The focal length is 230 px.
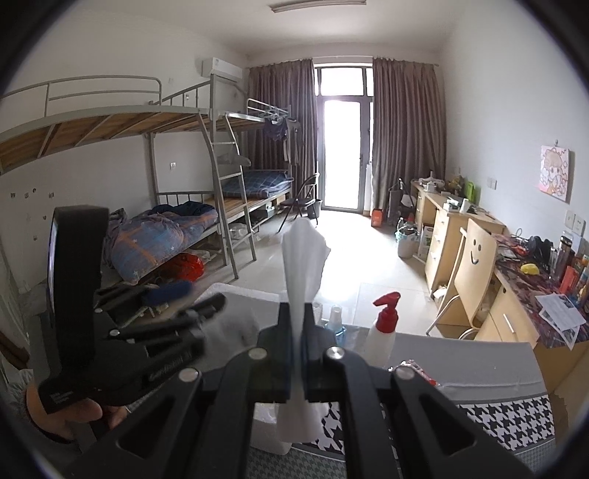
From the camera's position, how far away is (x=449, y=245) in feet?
4.598

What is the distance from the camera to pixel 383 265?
2.154 metres

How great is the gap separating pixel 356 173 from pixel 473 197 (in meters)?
2.044

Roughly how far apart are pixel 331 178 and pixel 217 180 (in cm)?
243.9

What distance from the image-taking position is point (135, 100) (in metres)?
1.512

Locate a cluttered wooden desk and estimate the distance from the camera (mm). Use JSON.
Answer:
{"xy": [442, 236], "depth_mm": 1472}

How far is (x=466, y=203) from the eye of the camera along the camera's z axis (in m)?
1.324

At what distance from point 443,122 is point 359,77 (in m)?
1.510

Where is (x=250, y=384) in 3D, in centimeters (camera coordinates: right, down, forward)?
(-1.5, 4.6, 6.7)

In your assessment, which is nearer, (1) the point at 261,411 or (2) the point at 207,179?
(1) the point at 261,411

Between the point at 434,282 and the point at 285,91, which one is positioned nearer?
the point at 434,282

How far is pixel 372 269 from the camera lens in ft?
6.927

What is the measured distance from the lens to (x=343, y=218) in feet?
11.424

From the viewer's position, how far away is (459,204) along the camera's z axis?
54.50 inches

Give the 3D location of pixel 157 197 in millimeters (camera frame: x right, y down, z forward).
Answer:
(-1557, -605, 2157)

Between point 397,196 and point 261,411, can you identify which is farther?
point 397,196

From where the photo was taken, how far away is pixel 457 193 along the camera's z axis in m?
2.027

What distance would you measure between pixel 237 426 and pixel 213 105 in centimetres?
208.4
